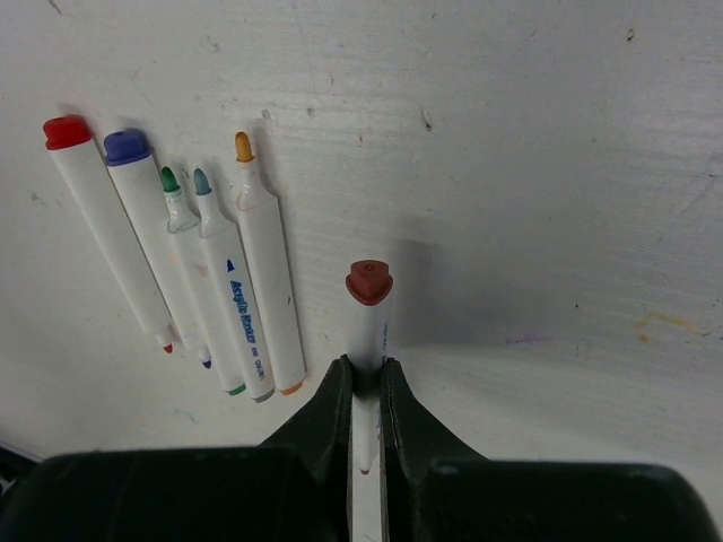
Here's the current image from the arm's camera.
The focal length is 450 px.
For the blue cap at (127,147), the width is 12 mm.
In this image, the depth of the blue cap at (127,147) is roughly 132 mm.
